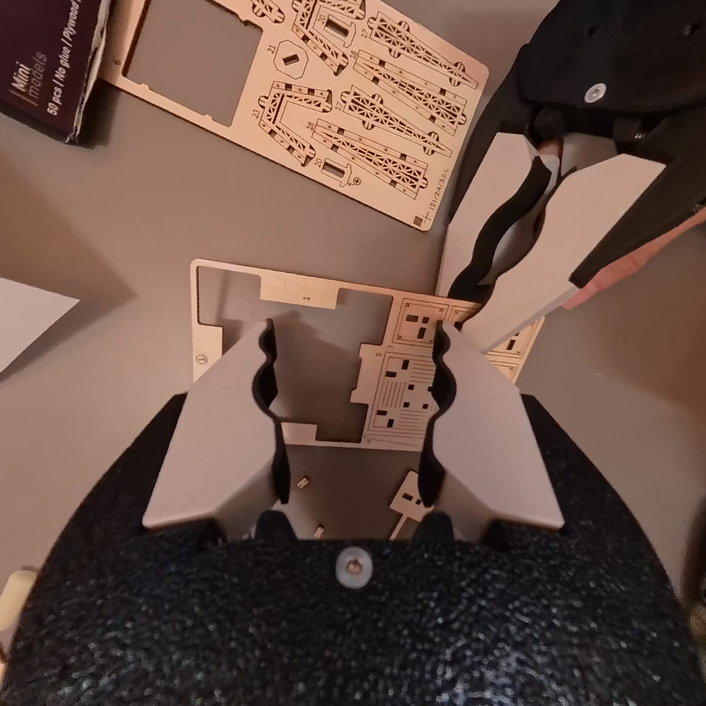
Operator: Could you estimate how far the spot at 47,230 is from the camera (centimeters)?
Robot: 14.2 cm, roughly.
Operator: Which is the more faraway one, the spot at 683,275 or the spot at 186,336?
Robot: That's the spot at 683,275.
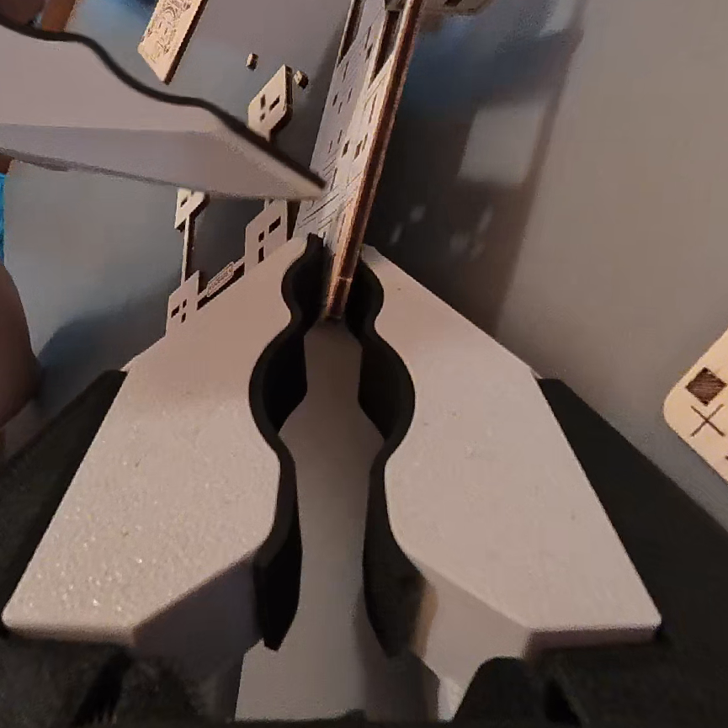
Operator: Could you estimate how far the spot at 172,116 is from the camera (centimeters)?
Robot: 11.8 cm, roughly.
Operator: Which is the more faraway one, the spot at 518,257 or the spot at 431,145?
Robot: That's the spot at 431,145.
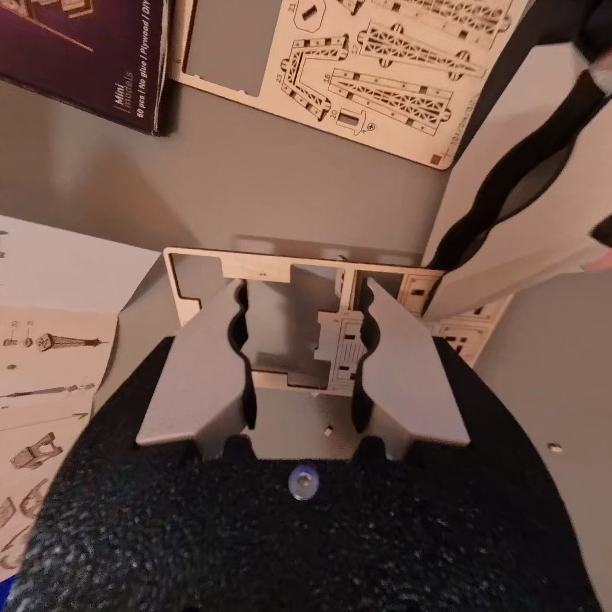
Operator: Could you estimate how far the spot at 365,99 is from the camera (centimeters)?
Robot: 13.2 cm, roughly.
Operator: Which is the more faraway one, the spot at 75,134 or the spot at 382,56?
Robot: That's the spot at 75,134.
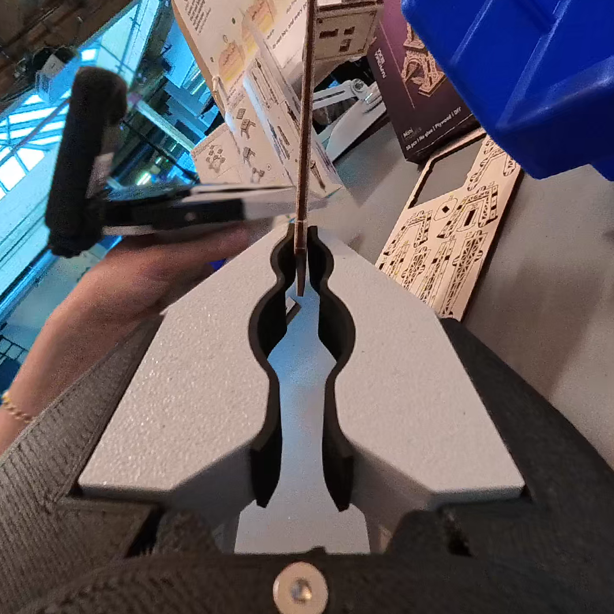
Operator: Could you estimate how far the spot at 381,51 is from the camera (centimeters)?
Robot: 32.3 cm, roughly.
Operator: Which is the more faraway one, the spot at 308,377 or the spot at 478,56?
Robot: That's the spot at 308,377.
